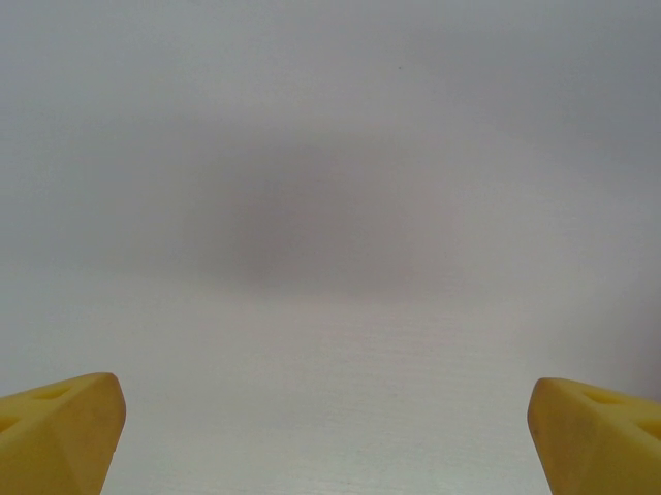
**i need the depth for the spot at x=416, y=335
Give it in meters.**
0.217 m or so.

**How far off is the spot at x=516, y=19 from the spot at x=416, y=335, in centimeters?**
Close to 21.3 cm.

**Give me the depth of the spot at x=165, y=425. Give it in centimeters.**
Depth: 20.0 cm.

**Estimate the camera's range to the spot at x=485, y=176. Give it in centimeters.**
Its depth is about 23.7 cm.

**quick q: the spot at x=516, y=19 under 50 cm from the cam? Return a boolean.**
true

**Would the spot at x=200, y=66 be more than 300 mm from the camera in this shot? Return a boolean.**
false

